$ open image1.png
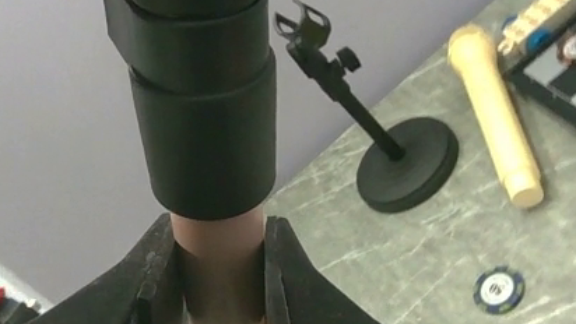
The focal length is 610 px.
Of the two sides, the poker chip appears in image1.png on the right.
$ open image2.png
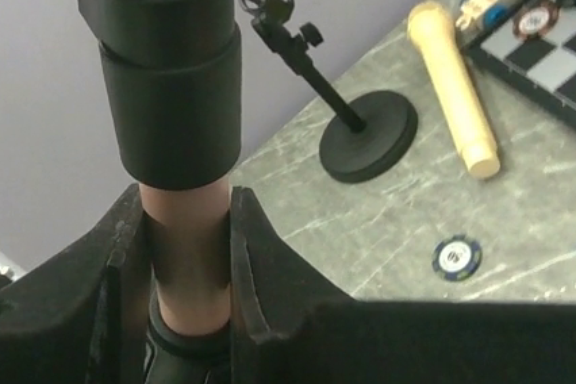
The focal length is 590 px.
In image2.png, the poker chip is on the right.
